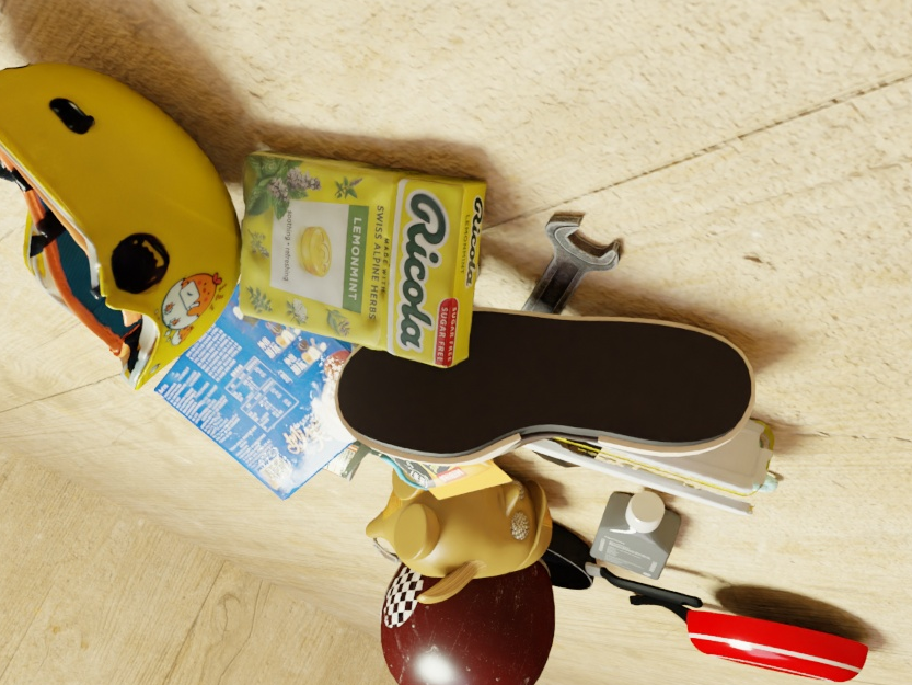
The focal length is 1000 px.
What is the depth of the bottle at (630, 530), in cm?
108.7
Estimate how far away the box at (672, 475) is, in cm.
82.1
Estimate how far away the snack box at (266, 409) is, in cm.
84.8
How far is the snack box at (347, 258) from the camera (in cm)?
68.3
